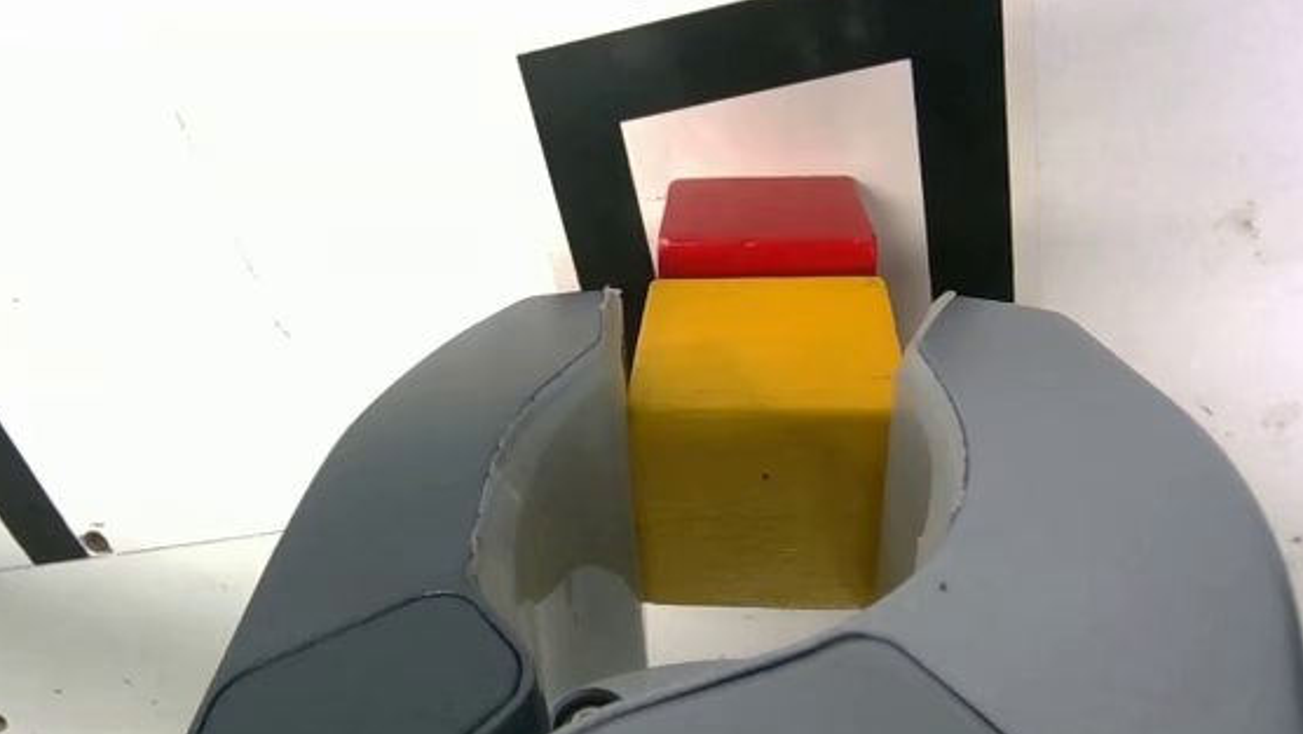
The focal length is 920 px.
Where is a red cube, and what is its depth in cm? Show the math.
Pixel: (765, 223)
Opposite edges: (662, 227), (875, 227)
Size in pixels = 875 - 662 = 213 px
Real size ≈ 3.9 cm
Distance = focal length × real size / size in pixels = 920 × 3.9 / 213 = 16.8 cm
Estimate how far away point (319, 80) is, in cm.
19.9
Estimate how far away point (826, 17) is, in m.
0.184
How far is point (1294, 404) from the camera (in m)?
0.216
